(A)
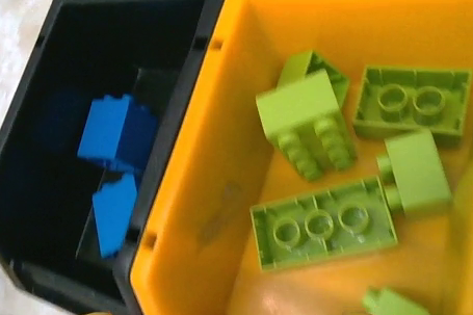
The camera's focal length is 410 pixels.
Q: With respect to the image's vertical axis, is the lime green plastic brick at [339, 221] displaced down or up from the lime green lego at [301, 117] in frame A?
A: Down
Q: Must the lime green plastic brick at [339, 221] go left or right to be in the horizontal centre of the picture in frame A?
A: Left
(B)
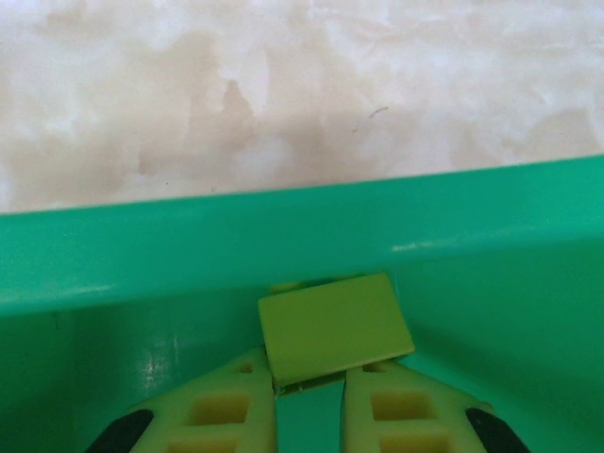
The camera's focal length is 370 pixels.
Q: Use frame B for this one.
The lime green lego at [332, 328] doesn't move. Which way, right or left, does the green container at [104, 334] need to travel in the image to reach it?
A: Right
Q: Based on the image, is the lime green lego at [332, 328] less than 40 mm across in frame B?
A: Yes
